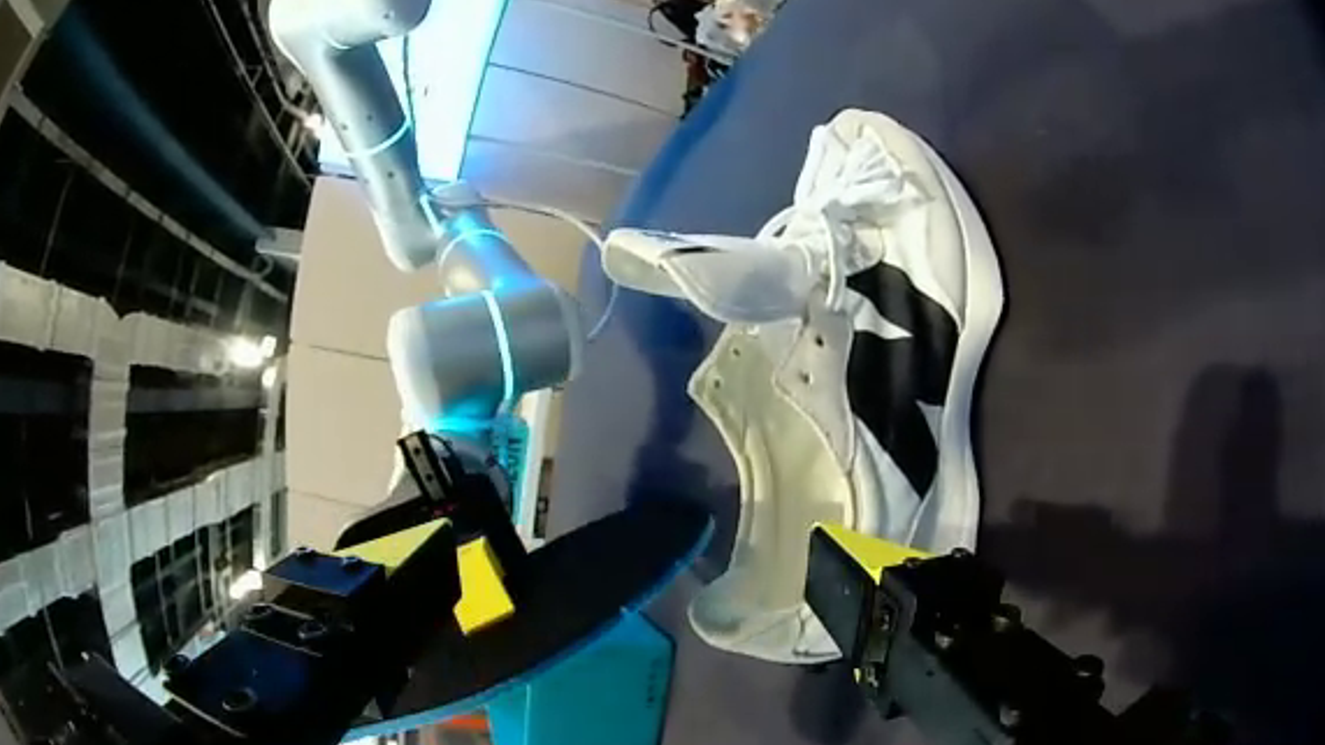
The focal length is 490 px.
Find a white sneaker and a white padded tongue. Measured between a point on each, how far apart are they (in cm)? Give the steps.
White sneaker: at (862, 305), depth ≈ 18.6 cm
White padded tongue: at (734, 277), depth ≈ 16.4 cm
Gap across the image ≈ 6.0 cm
Depth gap = 18.6 - 16.4 = 2.2 cm
Total distance = √(gap across the image² + depth gap²) = √(6.0² + 2.2²) = 6.4 cm
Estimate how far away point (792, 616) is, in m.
0.159
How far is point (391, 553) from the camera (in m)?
0.080
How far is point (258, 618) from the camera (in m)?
0.050
